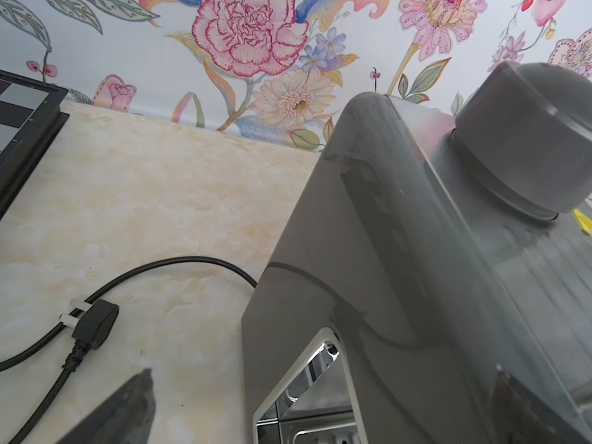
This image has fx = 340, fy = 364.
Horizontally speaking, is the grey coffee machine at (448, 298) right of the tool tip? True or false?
true
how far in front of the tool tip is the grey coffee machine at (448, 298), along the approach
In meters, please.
0.024 m
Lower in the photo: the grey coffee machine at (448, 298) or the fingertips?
the fingertips
